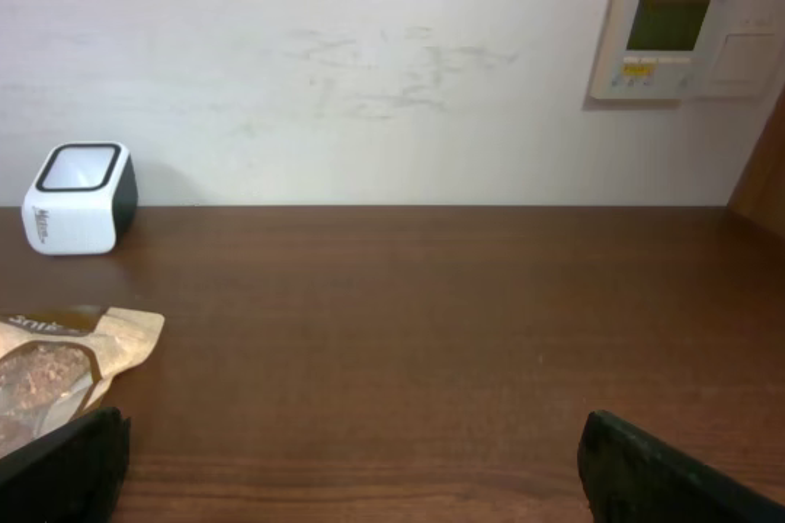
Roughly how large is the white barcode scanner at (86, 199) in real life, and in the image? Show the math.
Real size ≈ 11.6 cm
Endpoints: (25, 199), (137, 199)
Size in pixels = 137 − 25 = 112 px
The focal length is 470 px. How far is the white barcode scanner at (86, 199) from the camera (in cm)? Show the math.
Distance from the camera = focal length × real size / size in pixels = 470 × 11.6 / 112 = 48.7 cm
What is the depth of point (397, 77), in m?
0.570
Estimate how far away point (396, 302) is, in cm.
44.0
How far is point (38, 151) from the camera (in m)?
0.590
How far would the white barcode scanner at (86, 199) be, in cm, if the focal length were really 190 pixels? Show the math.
Distance from the camera = focal length × real size / size in pixels = 190 × 11.6 / 112 = 19.7 cm
